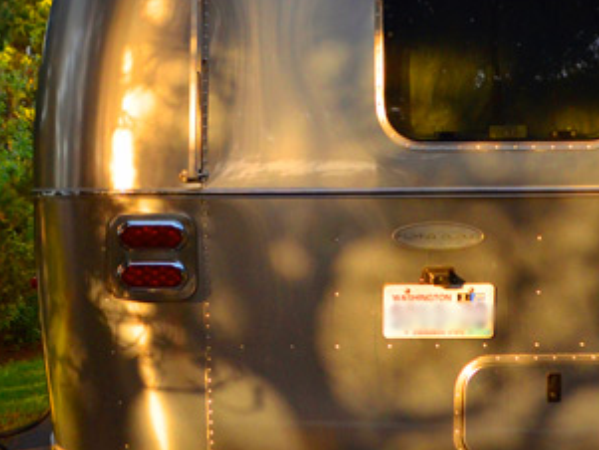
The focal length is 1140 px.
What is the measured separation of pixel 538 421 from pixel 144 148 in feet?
4.92

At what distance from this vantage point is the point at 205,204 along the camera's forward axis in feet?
11.7

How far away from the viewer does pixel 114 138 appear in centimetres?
360

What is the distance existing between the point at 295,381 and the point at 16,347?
35.2 feet

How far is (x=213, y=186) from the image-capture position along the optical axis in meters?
3.57

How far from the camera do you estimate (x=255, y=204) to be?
3567 millimetres

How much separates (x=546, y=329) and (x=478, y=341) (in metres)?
0.22

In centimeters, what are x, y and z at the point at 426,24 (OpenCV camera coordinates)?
(41, -65, 366)

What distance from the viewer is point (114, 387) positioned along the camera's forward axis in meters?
3.61

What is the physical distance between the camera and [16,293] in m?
13.2

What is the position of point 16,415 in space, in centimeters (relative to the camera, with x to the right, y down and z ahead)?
(-211, 142, 853)

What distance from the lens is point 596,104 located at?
3.64 meters

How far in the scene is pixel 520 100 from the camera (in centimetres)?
367

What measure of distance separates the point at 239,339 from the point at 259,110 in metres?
0.72

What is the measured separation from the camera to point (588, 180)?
3560 millimetres

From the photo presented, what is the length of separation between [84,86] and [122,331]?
801 mm

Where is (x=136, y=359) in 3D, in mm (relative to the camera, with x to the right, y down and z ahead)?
(-513, 421, 3586)

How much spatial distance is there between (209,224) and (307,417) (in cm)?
68
